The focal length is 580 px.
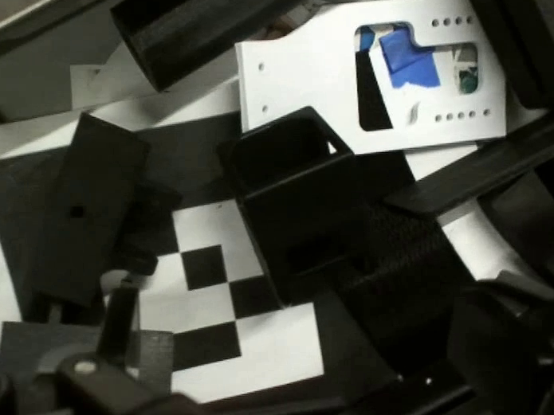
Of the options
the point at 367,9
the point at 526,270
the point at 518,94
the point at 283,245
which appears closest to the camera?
the point at 283,245

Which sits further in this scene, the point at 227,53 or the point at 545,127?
the point at 545,127

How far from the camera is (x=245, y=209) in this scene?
0.229 m

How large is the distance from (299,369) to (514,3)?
199 mm

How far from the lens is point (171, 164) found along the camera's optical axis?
278 mm

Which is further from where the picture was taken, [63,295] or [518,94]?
[518,94]

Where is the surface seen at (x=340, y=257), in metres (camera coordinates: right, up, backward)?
(0.025, -0.021, -0.245)

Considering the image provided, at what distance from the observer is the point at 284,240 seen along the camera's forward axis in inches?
9.28

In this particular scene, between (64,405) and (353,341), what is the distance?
23.1 centimetres

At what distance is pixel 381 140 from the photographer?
298 mm

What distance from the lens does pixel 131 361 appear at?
0.138 meters

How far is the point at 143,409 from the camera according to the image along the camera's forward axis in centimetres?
9.1

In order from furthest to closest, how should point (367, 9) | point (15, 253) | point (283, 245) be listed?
1. point (367, 9)
2. point (15, 253)
3. point (283, 245)

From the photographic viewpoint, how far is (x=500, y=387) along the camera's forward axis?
144mm

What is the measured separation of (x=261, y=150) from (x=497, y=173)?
0.351 feet

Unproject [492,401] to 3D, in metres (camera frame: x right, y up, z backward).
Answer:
(0.050, -0.046, -0.147)

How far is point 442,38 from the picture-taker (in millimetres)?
297

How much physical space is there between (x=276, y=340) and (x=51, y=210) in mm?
138

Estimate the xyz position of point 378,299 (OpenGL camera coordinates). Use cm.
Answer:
(5.2, -4.8, -31.6)

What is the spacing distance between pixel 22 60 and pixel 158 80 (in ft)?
0.218

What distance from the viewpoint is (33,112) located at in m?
0.257

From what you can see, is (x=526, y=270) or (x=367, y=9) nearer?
(x=367, y=9)

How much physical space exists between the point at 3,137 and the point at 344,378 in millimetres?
213
